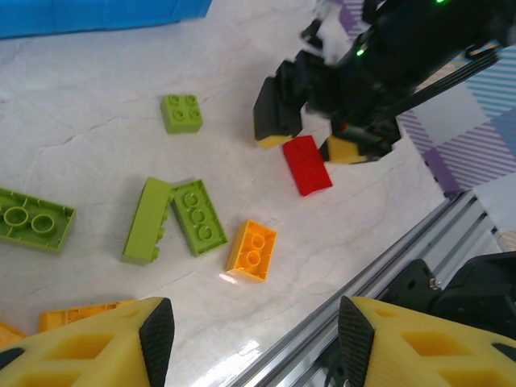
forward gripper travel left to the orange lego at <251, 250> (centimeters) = 16
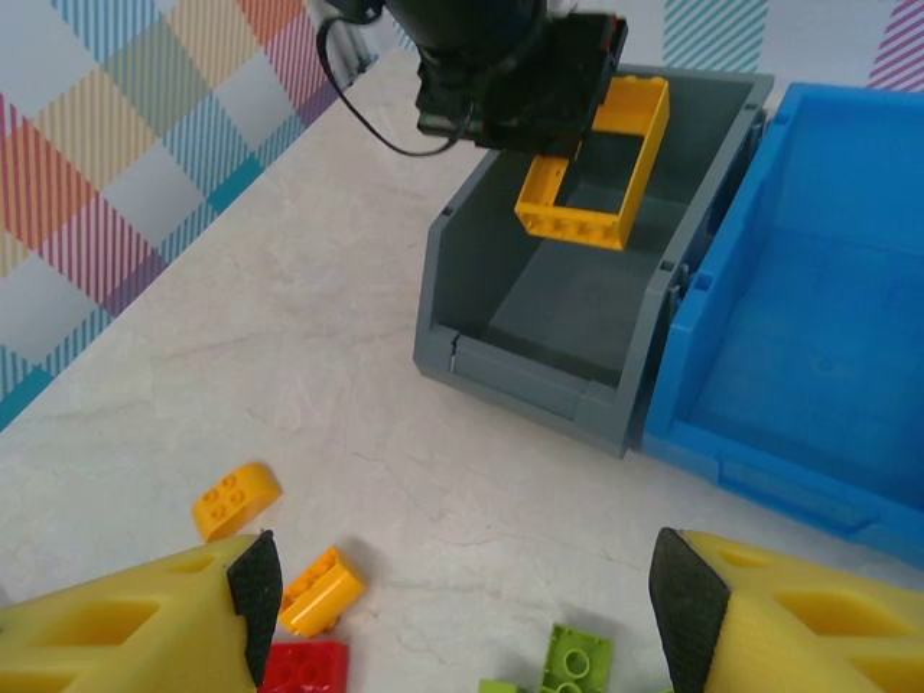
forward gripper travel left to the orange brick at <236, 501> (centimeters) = 24
